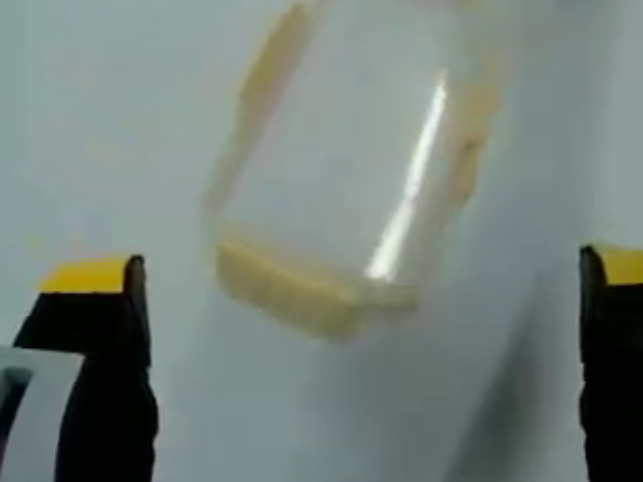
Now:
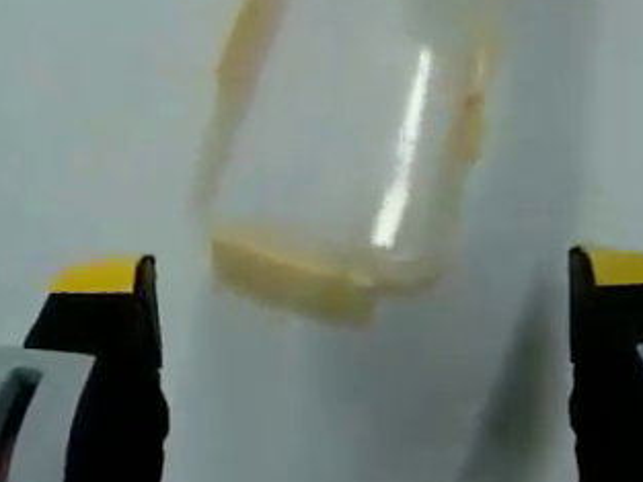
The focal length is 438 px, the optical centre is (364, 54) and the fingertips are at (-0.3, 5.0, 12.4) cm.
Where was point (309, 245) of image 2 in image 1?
[307, 262]
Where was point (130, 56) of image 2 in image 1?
[158, 65]
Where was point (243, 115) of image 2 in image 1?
[259, 137]
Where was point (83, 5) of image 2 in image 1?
[116, 9]
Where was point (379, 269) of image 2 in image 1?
[367, 288]
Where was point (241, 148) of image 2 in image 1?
[255, 166]
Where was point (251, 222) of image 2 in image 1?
[255, 236]
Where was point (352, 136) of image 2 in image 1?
[360, 168]
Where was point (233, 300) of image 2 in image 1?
[233, 303]
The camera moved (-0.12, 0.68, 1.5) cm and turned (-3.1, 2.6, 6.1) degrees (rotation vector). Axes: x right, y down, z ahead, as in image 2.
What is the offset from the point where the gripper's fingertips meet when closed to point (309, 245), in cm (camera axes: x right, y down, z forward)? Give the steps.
In image 1: (307, 262)
Lens distortion: too large to triangulate
Depth by eye: about 15.8 cm
Right of the camera: about -2.1 cm
Down from the camera: about 7.4 cm
From the fingertips = (right, down, depth) - fingertips = (-2.1, 7.4, 15.8) - (-0.3, 5.0, 12.4) = (-1.8, 2.4, 3.4) cm
Would the fingertips close on that exact spot? no
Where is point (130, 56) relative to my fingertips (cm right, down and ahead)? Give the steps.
In image 1: (158, 65)
Lens distortion: too large to triangulate
Depth by eye: about 20.8 cm
Right of the camera: about -12.4 cm
Down from the camera: about 0.1 cm
From the fingertips = (right, down, depth) - fingertips = (-12.4, 0.1, 20.8) - (-0.3, 5.0, 12.4) = (-12.1, -4.9, 8.4) cm
Would the fingertips close on that exact spot? no
